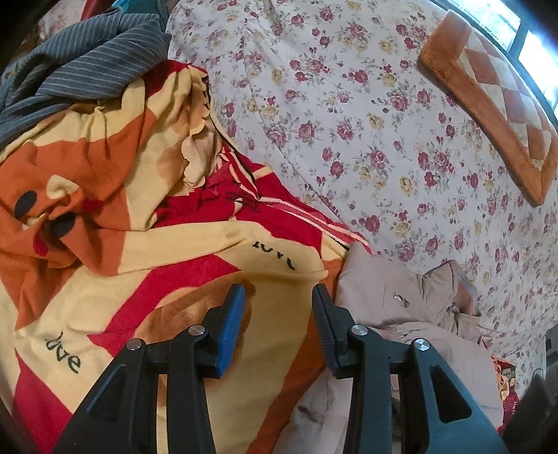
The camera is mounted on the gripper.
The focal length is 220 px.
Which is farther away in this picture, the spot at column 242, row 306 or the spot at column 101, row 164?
the spot at column 101, row 164
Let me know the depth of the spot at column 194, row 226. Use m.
0.223m
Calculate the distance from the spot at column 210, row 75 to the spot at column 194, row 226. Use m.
0.281m
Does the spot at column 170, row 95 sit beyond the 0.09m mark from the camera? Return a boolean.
true
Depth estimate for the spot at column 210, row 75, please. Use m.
0.289m
